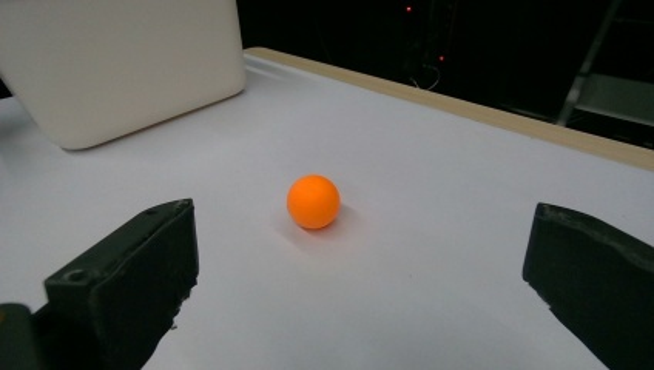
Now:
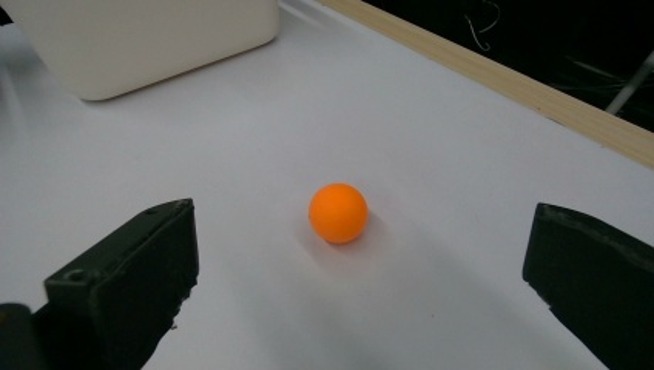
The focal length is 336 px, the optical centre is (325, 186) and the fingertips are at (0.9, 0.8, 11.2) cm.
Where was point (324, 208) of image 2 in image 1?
[301, 196]
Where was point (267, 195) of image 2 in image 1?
[247, 203]
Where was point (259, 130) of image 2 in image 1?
[235, 156]
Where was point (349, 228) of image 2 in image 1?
[325, 213]
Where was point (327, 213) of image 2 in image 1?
[304, 200]
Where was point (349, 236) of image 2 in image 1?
[325, 220]
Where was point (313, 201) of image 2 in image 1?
[290, 192]
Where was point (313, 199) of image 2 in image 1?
[290, 190]
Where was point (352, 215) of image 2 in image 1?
[327, 200]
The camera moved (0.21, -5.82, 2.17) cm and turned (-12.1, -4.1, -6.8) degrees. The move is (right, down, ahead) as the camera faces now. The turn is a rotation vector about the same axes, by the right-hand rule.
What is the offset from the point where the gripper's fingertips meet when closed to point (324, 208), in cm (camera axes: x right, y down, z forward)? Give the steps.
In image 1: (301, 196)
Lens distortion: small
With the camera's turn undone = (301, 196) rotated by (12.1, 4.1, 6.8) degrees = (328, 123)
Parallax in y = 123 - 208 = -85 px
Pixels from centre = 123 - 186 = -63 px
Depth = (focal length · move down - pixels from centre · move ahead) / parallax = (336 · (-5.82) - (-63) · 2.17) / (-85) = (-1955.52 - (-136.71)) / (-85) = -1818.81 / (-85) = 21.4 cm
Right of the camera = (x - centre x) · depth / focal length = (324 - 325) · 21.4 / 336 = -0.1 cm
Down from the camera = (y - centre y) · depth / focal length = (208 - 186) · 21.4 / 336 = 1.4 cm
From the fingertips = (right, down, depth) - fingertips = (-0.1, 1.4, 21.4) - (0.9, 0.8, 11.2) = (-1.0, 0.6, 10.2) cm
Would the fingertips close on that exact spot? no
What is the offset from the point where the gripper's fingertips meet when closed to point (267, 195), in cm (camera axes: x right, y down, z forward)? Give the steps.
In image 1: (247, 203)
Lens distortion: small
With the camera's turn undone = (247, 203) rotated by (12.1, 4.1, 6.8) degrees = (274, 124)
Parallax in y = 124 - 195 = -71 px
Pixels from centre = 124 - 186 = -62 px
Depth = (focal length · move down - pixels from centre · move ahead) / parallax = (336 · (-5.82) - (-62) · 2.17) / (-71) = (-1955.52 - (-134.54)) / (-71) = -1820.98 / (-71) = 25.6 cm
Right of the camera = (x - centre x) · depth / focal length = (267 - 325) · 25.6 / 336 = -4.4 cm
Down from the camera = (y - centre y) · depth / focal length = (195 - 186) · 25.6 / 336 = 0.7 cm
From the fingertips = (right, down, depth) - fingertips = (-4.4, 0.7, 25.6) - (0.9, 0.8, 11.2) = (-5.3, -0.1, 14.4) cm
Would the fingertips close on that exact spot? no
